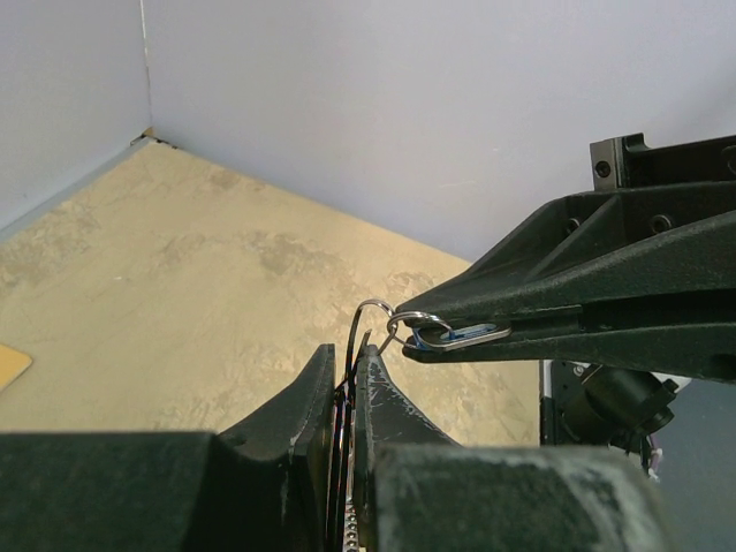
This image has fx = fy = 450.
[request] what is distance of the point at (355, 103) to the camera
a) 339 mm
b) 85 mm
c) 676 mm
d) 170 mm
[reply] c) 676 mm
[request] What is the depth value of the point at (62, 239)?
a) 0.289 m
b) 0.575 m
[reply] b) 0.575 m
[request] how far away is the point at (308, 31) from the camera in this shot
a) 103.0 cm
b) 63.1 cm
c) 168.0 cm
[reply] b) 63.1 cm
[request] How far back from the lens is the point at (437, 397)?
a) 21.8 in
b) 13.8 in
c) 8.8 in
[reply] a) 21.8 in
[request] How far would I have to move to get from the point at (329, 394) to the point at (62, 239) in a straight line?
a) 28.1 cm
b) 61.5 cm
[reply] b) 61.5 cm
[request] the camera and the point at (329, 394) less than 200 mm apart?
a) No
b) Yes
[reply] b) Yes
